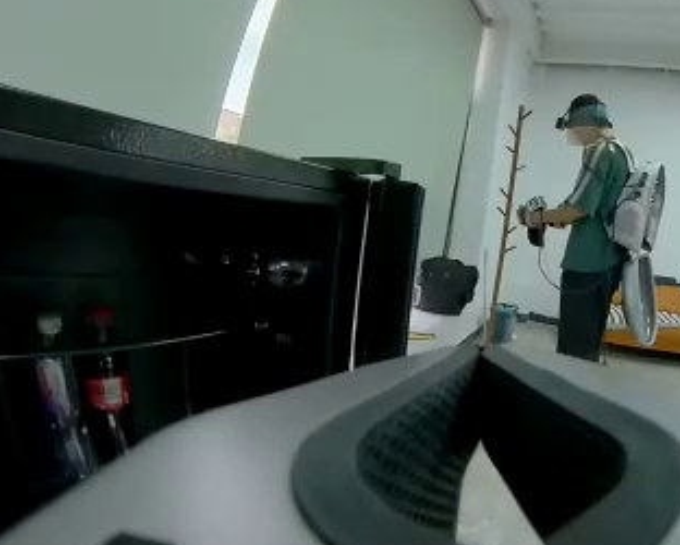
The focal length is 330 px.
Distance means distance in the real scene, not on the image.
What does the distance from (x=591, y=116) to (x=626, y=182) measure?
0.401 metres

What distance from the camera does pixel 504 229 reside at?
1.737 m

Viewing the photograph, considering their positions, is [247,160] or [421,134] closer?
[247,160]

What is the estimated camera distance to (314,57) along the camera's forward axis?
1.035 metres

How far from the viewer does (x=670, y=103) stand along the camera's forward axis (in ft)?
5.427

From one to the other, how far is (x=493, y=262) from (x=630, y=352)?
1.409 metres

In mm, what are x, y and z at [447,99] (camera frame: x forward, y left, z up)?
(1775, -610, 1069)

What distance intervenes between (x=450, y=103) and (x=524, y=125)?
1.418 metres

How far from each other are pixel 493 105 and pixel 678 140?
190.6 cm

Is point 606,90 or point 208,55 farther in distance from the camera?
point 606,90

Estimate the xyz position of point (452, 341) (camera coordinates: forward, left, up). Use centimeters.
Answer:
(207.3, -68.5, -46.4)

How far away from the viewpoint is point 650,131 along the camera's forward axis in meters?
1.850

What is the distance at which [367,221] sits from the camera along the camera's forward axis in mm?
316

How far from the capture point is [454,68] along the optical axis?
5.698ft

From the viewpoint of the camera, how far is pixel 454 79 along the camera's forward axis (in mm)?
1774

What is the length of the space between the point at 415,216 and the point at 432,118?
1678 millimetres

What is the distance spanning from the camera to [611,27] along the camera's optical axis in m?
1.608

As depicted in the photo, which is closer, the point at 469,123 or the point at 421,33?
the point at 421,33

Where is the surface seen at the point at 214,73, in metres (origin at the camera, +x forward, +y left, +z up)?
(0.850, 0.385, 0.515)

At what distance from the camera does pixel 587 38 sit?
191.7cm

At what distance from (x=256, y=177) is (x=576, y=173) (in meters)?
3.169

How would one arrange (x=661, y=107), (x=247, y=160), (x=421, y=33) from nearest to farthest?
(x=247, y=160) < (x=421, y=33) < (x=661, y=107)

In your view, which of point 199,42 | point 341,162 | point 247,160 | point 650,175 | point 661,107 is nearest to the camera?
point 247,160
